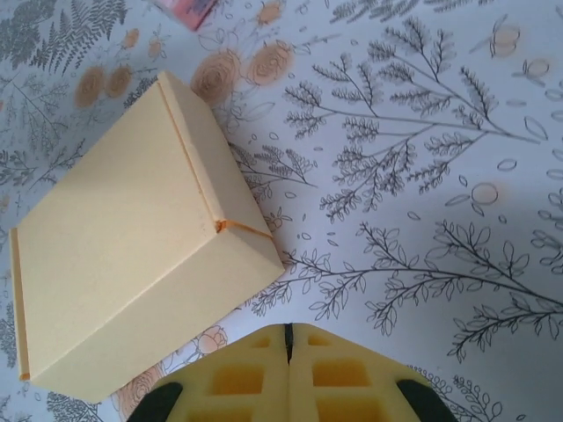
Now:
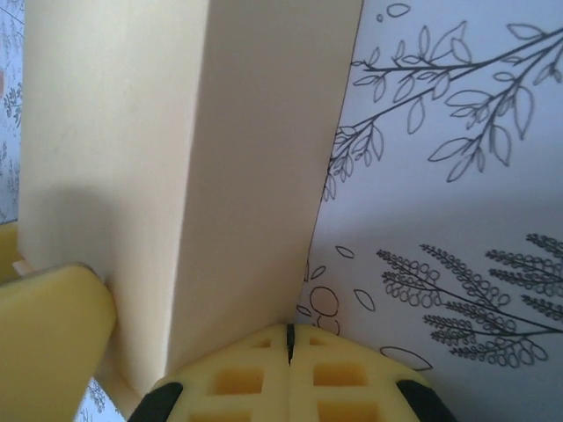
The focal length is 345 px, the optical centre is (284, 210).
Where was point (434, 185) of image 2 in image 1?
[309, 320]
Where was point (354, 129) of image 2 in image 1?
[279, 283]
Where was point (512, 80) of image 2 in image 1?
[342, 284]
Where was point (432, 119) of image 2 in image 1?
[312, 290]
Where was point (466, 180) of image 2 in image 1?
[322, 321]
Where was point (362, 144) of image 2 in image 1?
[282, 292]
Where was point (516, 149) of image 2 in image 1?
[340, 313]
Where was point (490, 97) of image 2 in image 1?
[334, 288]
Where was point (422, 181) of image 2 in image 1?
[305, 317]
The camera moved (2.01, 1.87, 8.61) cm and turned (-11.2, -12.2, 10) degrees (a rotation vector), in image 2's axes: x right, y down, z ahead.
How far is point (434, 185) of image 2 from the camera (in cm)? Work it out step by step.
Match in image 1: (309, 320)
Lens distortion: small
With the camera's turn undone = (309, 320) rotated by (11.2, 12.2, -10) degrees = (396, 240)
Parallax in y = 240 - 185 = 55 px
Pixels from centre = 240 - 210 = 30 px
Depth = (focal length · move down - pixels from centre · move ahead) / parallax = (345 · 1.87 - 30 · 8.61) / 55 = (645.15 - 258.3) / 55 = 386.85 / 55 = 7.0 cm
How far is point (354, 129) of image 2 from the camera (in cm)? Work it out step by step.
Match in image 1: (279, 283)
Lens distortion: small
With the camera's turn undone = (279, 283) rotated by (11.2, 12.2, -10) degrees = (360, 209)
Parallax in y = 209 - 129 = 80 px
Pixels from centre = 209 - 210 = -1 px
Depth = (focal length · move down - pixels from centre · move ahead) / parallax = (345 · 1.87 - (-1) · 8.61) / 80 = (645.15 - (-8.61)) / 80 = 653.76 / 80 = 8.2 cm
